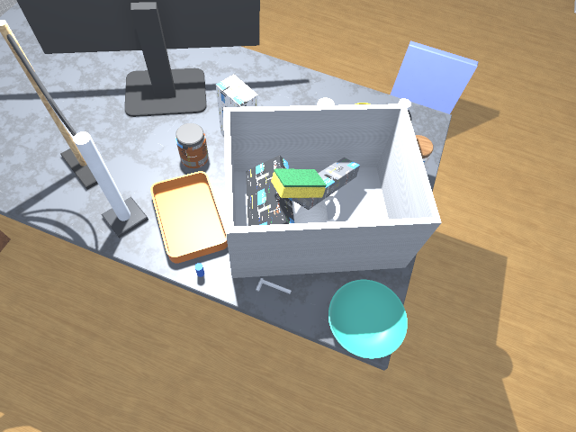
How far off is the jar at pixel 192,145 from whoever took this picture? Answer in a sentence. From where the picture was taken, the jar at pixel 192,145 is about 0.996 m away.
How far off is the bowl at pixel 367,319 from whoever took this picture? Answer in a sentence. From where the picture was taken, the bowl at pixel 367,319 is about 0.913 m away.
How far off is the box at pixel 333,180 from whoever took this picture? Answer in a sentence. From where the picture was taken, the box at pixel 333,180 is about 0.950 m away.
How far off is the sponge at pixel 298,183 from whoever took this picture? Answer in a sentence. From where the picture was taken, the sponge at pixel 298,183 is about 0.852 m away.
How far off is the point at 574,223 from whoever took this picture? Answer in a sentence. From where the picture was taken, the point at 574,223 is about 2.209 m away.
How far off is the point at 364,240 from whoever took this picture? Answer in a sentence. From where the picture was taken, the point at 364,240 is about 0.830 m away.
The point at 377,370 — depth? Answer in a sentence. The range from the camera to the point at 377,370 is 1.778 m.
